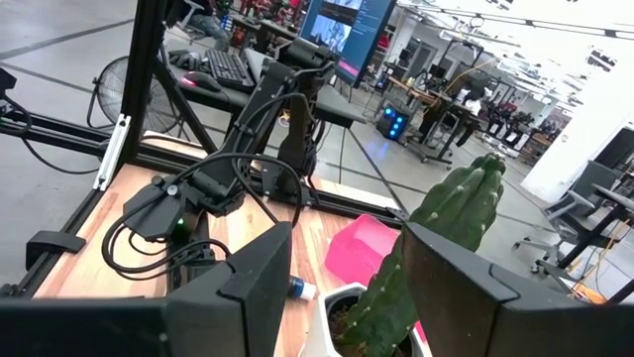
Looking at this frame, how far are the fingertips from the green cactus? (in centimetres) Roughly is fine. Number only. 21
